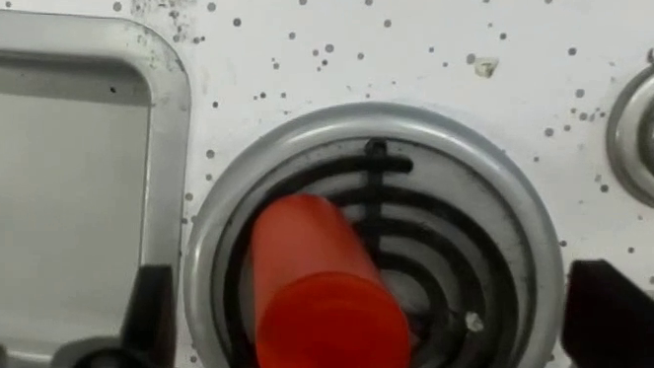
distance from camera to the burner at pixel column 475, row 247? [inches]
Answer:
About 10.1 inches.
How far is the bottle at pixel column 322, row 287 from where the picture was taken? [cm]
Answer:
About 18.6 centimetres.
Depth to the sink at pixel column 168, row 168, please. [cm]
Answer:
About 26.2 centimetres.
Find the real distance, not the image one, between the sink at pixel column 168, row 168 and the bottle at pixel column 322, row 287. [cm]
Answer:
About 10.0 centimetres.
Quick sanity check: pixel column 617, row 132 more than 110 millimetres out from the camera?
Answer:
Yes.
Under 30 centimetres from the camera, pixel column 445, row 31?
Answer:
Yes.
